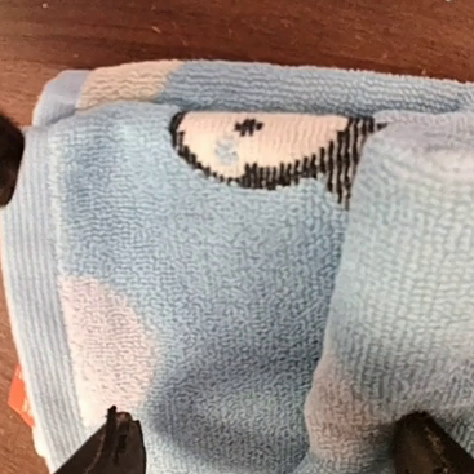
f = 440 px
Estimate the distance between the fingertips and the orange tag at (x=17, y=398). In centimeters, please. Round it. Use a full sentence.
The gap from the gripper tips to the orange tag at (x=17, y=398) is around 10 cm.

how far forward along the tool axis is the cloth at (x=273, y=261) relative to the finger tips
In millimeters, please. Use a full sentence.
In the pointing direction, the distance still to close between the jaws and the cloth at (x=273, y=261) is 17 mm.

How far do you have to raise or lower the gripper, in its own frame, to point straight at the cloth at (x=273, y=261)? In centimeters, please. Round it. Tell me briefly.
You'd move 4 cm up.

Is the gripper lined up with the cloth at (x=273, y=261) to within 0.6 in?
No

